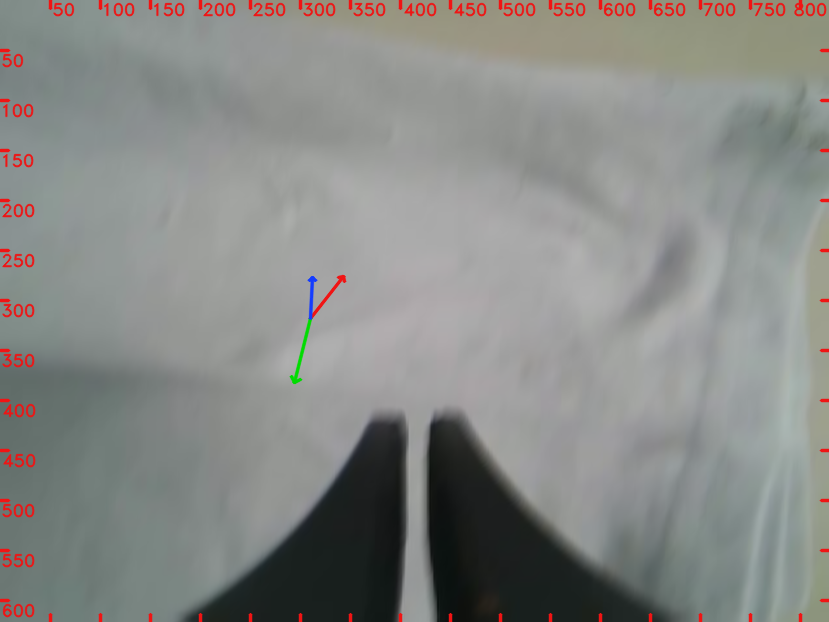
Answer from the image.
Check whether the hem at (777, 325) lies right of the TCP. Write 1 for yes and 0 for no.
1
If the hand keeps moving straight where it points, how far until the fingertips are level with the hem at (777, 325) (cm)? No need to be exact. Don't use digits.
Six centimetres
